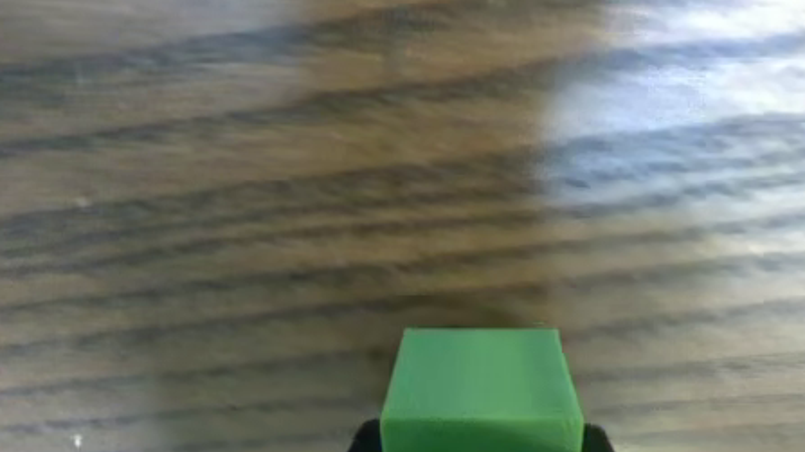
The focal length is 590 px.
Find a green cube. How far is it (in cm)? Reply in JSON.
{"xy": [481, 424], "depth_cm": 8.1}
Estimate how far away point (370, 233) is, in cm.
9.6
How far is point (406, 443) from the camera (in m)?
0.08
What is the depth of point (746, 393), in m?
0.11
